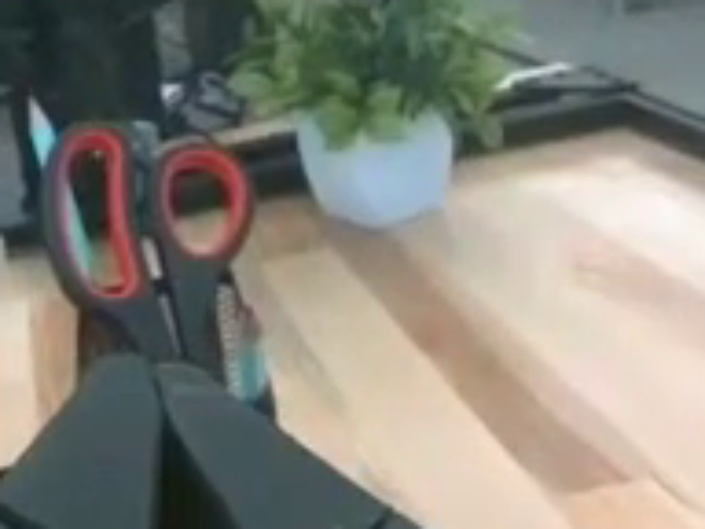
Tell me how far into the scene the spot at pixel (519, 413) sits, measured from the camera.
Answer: 51.5 centimeters.
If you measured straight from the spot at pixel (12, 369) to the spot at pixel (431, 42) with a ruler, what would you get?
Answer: 28.5 centimeters.
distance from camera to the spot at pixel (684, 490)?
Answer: 45.7 centimeters.
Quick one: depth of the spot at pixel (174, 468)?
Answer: 8.6 centimeters.
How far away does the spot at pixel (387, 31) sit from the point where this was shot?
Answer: 66.8 centimeters.
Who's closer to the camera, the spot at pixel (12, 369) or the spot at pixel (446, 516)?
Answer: The spot at pixel (446, 516).
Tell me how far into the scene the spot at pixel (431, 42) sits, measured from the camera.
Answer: 66.8 centimeters.
